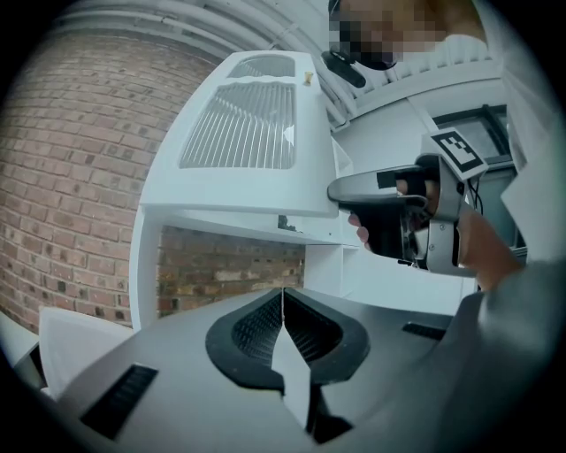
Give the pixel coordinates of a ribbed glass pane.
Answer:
[244, 133]

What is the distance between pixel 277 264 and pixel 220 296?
342 millimetres

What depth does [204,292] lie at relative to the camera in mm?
463

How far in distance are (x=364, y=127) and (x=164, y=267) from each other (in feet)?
6.352

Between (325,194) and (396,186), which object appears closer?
(396,186)

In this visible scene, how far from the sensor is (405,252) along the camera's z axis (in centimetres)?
12.5

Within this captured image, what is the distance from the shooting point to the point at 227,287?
53.2 cm

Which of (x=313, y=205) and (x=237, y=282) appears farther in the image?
(x=237, y=282)

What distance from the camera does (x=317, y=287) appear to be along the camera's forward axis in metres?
0.670

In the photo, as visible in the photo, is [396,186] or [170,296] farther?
[170,296]

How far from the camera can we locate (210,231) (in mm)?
451

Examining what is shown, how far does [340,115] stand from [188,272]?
1.713 m

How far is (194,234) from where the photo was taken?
0.461 metres

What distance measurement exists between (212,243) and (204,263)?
86 mm

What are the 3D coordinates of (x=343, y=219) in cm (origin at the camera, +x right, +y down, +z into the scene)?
(41.3, -3.0, 85.9)

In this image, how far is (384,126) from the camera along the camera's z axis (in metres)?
0.976

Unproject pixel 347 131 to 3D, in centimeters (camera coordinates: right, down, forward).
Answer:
(74.6, -107.9, 127.7)

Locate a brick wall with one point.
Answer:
(80,168)

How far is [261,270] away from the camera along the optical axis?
0.658 metres
